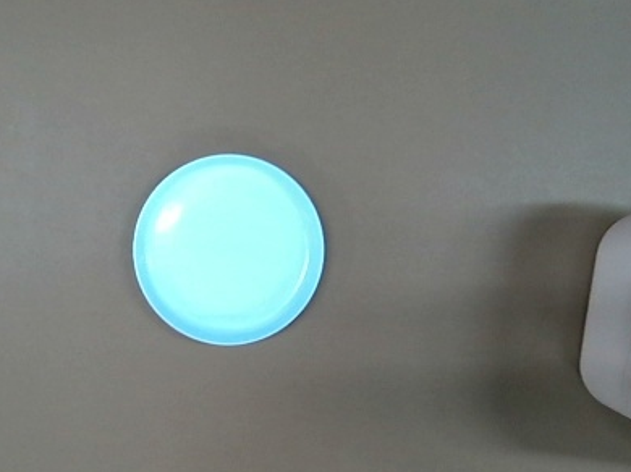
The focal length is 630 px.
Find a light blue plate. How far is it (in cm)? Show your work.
Pixel: (228, 241)
Edge pixels: (161, 182), (295, 316)
Apparent size = sqrt((295 - 161)**2 + (316 - 182)**2) = 190 px
True size ~ 18.6 cm
Depth = focal length * true size / apparent size = 630 * 18.6 / 190 = 61.7 cm
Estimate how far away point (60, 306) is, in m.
0.631
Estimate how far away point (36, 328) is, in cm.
63.2
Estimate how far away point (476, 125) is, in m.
0.622
